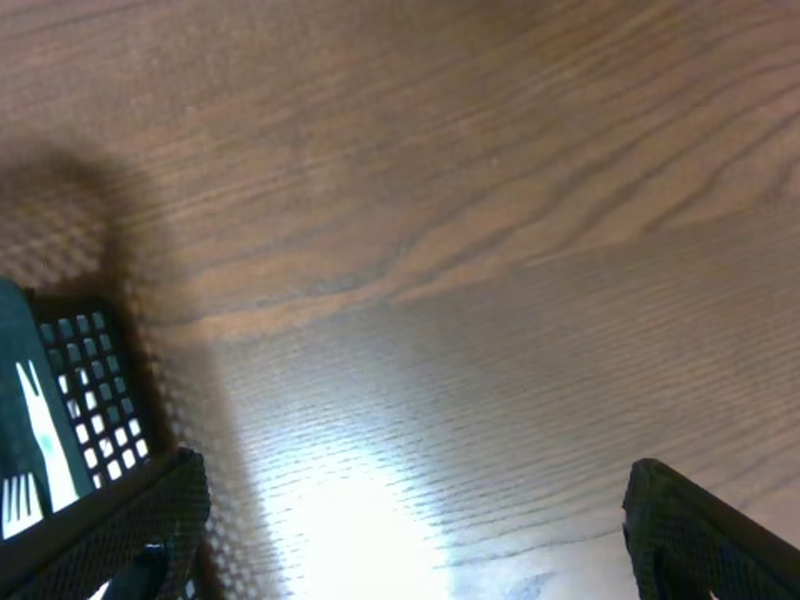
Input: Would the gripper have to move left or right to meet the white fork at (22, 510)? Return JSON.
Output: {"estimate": "left"}
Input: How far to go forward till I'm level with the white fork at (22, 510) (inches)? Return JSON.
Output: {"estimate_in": 6.3}
